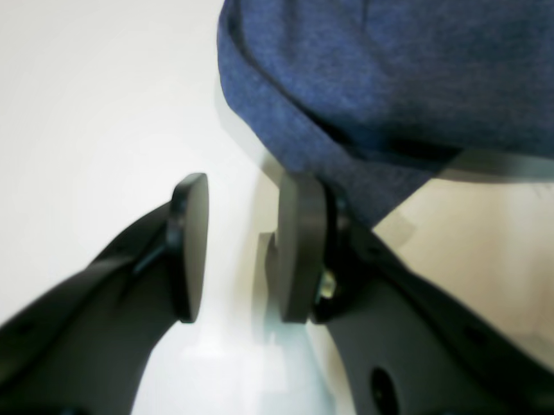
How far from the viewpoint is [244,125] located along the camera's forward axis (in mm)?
167

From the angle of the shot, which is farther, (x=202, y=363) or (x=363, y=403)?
(x=202, y=363)

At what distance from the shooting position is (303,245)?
0.273 ft

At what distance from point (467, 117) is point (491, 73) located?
24 mm

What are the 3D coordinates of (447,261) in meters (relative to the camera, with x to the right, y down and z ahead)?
(0.069, 0.022, 0.146)

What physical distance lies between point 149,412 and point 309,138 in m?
0.137

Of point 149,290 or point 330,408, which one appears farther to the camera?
point 330,408

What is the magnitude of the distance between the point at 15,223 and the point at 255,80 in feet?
0.466

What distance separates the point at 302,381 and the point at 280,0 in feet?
0.536

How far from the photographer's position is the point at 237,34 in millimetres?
153

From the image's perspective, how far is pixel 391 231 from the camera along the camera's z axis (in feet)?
0.491

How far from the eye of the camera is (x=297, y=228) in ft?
0.275

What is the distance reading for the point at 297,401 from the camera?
14.2 cm

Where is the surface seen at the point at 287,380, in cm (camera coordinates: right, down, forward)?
(0.4, 7.2, 14.3)

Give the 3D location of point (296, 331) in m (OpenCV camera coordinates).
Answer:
(0.008, 0.053, 0.147)

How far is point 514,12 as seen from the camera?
14.5 cm

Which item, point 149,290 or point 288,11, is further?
point 288,11

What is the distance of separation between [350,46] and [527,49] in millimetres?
68

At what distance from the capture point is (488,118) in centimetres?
13.5

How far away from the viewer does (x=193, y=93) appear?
17.4cm

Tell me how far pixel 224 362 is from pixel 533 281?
12.9 cm
